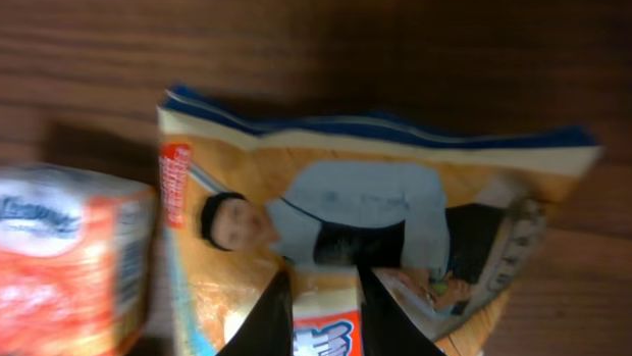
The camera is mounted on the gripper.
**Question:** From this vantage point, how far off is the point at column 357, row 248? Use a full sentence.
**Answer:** The camera's distance to the point at column 357, row 248 comes out to 93 mm.

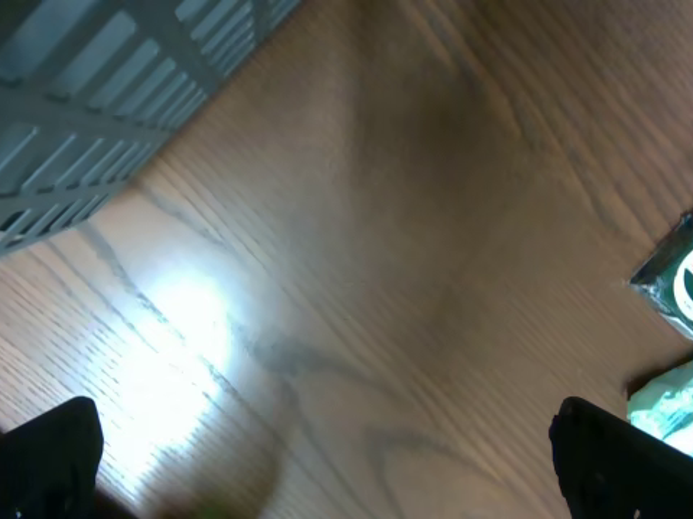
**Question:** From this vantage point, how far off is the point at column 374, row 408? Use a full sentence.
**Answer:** The camera's distance to the point at column 374, row 408 comes out to 326 mm.

